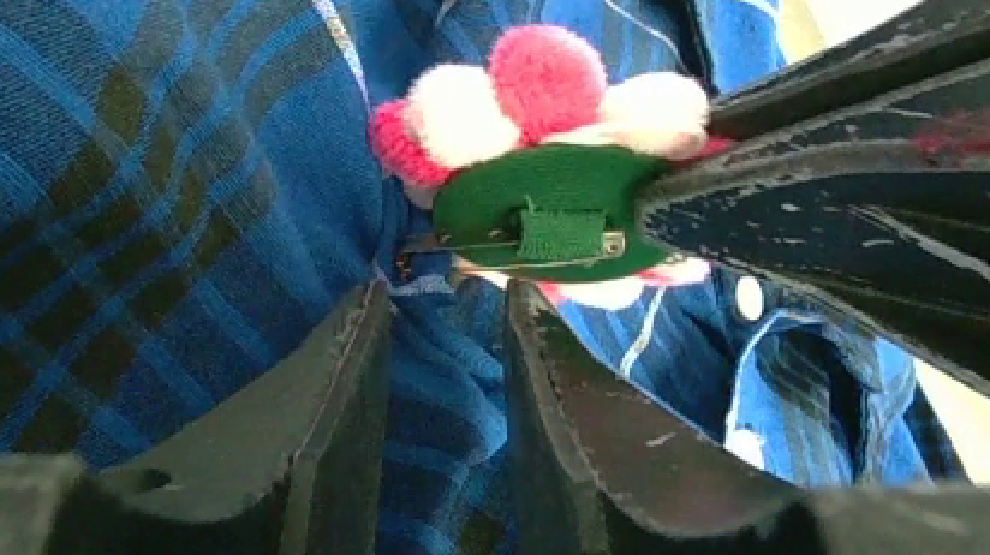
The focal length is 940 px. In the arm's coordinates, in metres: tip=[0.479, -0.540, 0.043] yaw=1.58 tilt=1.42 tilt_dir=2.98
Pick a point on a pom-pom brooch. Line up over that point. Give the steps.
Pom-pom brooch: pixel (539, 138)
Where the gripper would land: (441, 302)
Error right in the picture ≈ -0.008 m (measured parallel to the ground, though from here the point appears right of the landing spot)
Error up in the picture ≈ 0.017 m
Picture right, in the arm's axes = (cos(yaw), sin(yaw)) = (cos(1.58), sin(1.58)) = (-0.009, 1.000)
Picture up, in the arm's axes = (-sin(yaw), cos(yaw)) = (-1.000, -0.009)
Move = error right * picture right + error up * picture up = -0.008 * (-0.009, 1.000) + 0.017 * (-1.000, -0.009) = (-0.017, -0.008) m
New position = tip + move = (0.479, -0.540) + (-0.017, -0.008) = (0.462, -0.548) m
Distance to move = sqrt((-0.017)^2 + (-0.008)^2) = 0.019 m
Lined up before moving (within 0.02 m)? 0.019 < 0.02, so yes
